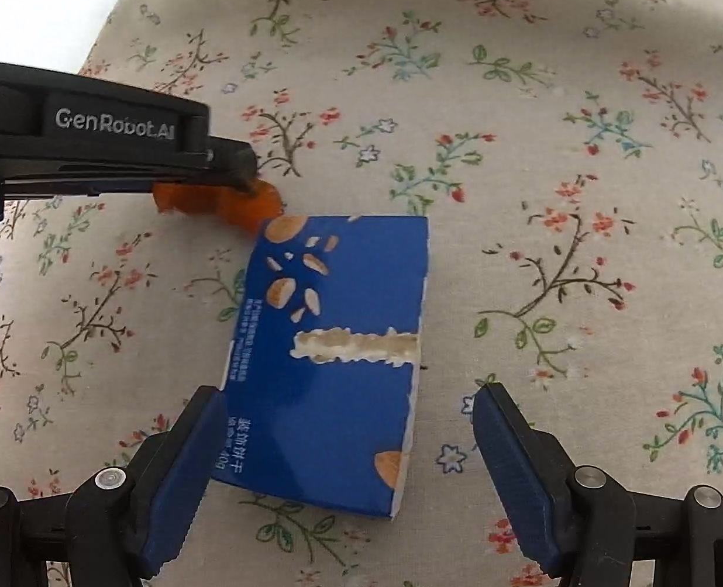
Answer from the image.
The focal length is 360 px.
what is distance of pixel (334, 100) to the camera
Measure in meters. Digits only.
0.200
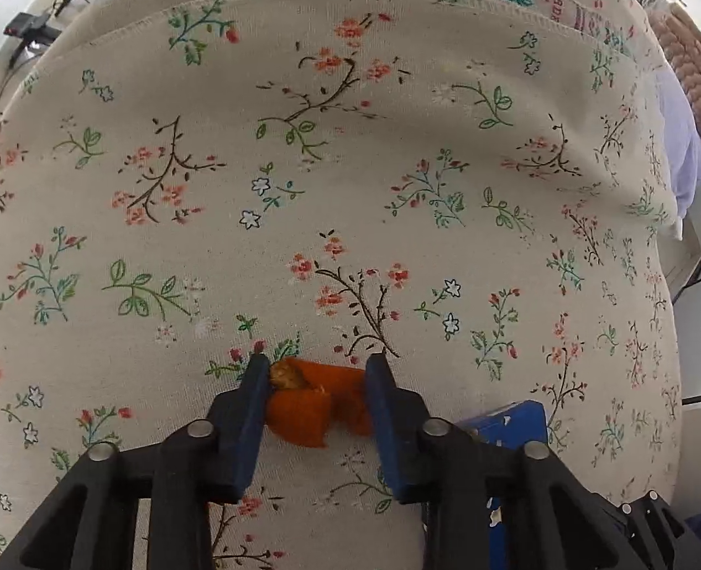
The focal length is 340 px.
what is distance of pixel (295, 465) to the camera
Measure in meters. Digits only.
0.125
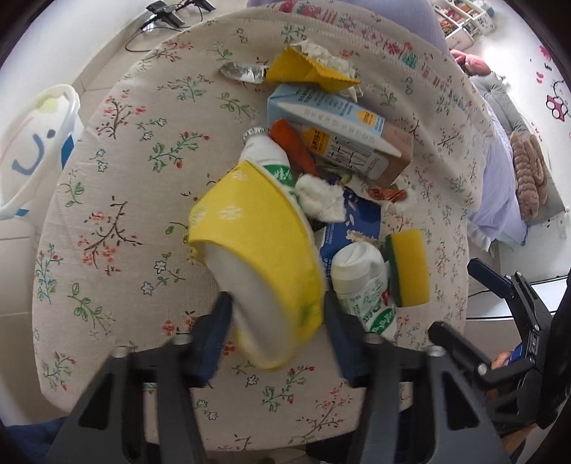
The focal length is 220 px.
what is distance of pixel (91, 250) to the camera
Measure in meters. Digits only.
0.122
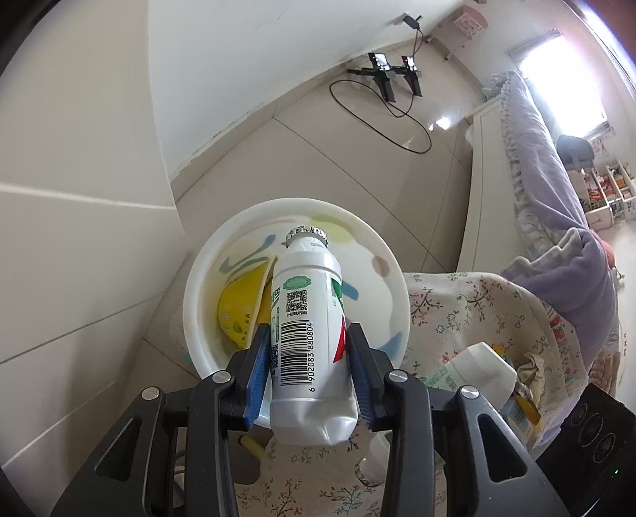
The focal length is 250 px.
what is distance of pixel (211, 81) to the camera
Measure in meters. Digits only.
0.259
